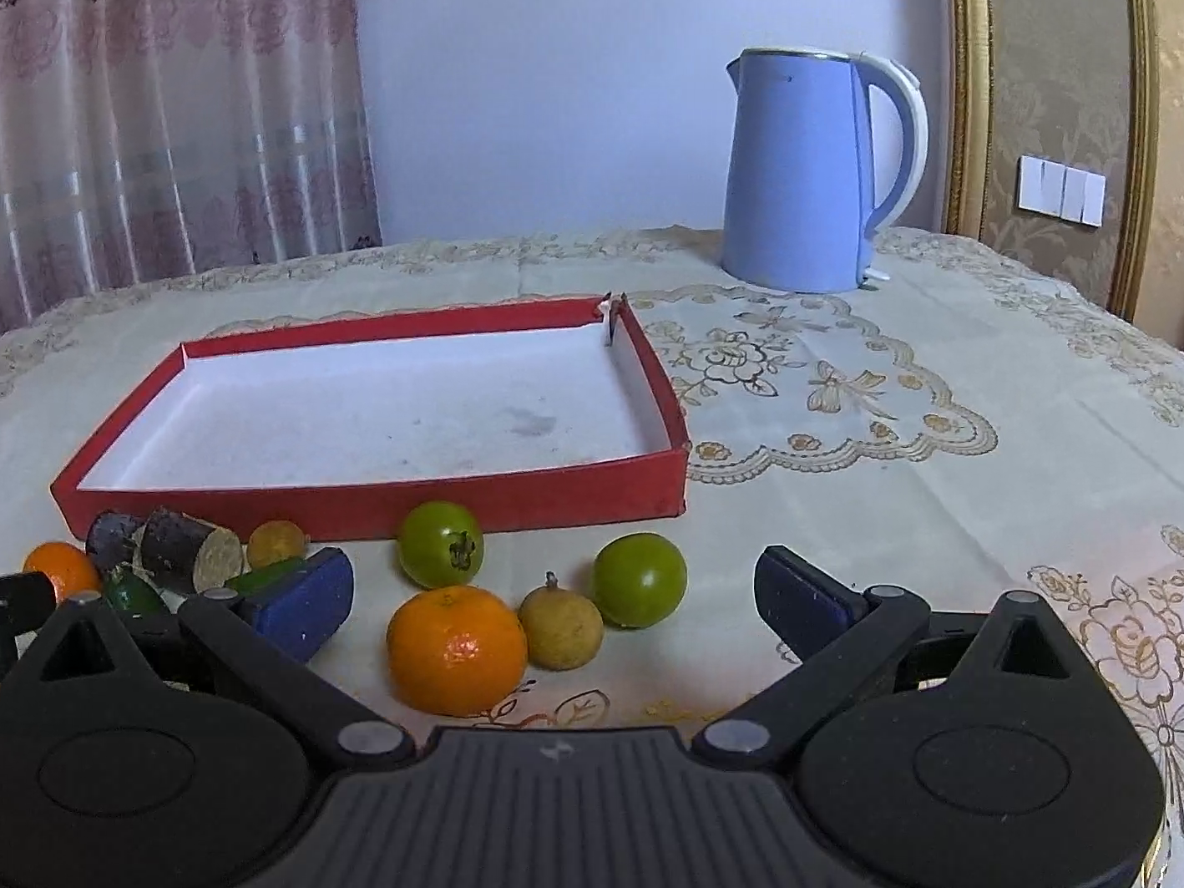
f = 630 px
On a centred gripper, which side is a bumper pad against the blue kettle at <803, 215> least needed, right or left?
left
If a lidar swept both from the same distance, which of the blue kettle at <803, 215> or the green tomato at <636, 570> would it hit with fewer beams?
the green tomato
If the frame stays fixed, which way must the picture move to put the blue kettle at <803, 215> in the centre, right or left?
left
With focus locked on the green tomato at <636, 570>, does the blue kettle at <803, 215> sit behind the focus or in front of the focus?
behind the focus
